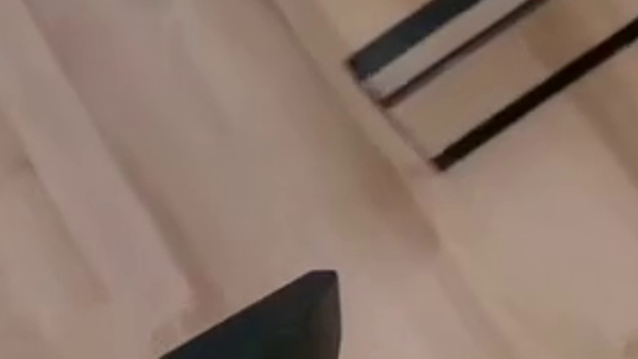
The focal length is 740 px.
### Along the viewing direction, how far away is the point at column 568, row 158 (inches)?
The camera is 16.3 in from the point at column 568, row 158.

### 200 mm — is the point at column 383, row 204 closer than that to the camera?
No.

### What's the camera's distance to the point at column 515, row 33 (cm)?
Somewhere near 43.5 cm.

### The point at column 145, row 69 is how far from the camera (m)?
Close to 0.506 m.

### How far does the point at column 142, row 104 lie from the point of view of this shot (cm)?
Depth: 50.2 cm.

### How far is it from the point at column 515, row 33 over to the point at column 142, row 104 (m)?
The distance is about 0.239 m.

